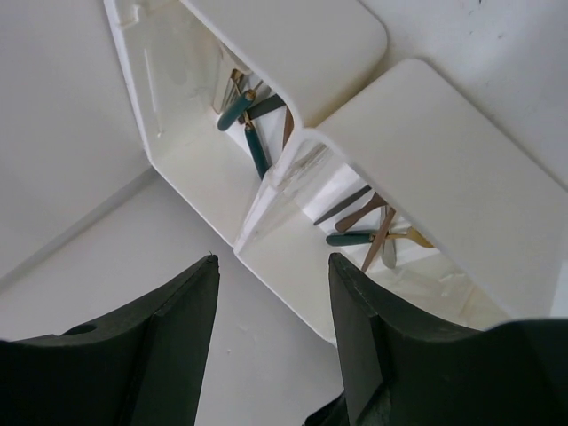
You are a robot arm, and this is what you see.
Q1. Is the separation between the point at [73, 57] and the camera under 40 inches? Return a boolean.
A1. True

Q2. Tell me: the point at [314, 224] or the point at [135, 335], which is nearer the camera? Reply in plain English.
A2. Closer: the point at [135, 335]

Q3. In the actual world, the point at [3, 163] is how far from the point at [218, 12] (inches)? Reply in plain English.
A3. Approximately 20.0 inches.

Q4. Which is nearest the camera out of the point at [218, 12] and the point at [244, 114]? Reply in plain English.
A4. The point at [218, 12] is nearer.

Q5. please estimate depth for the point at [3, 163]
I need it in inches. Reply in plain English.
A5. Estimated at 19.5 inches.

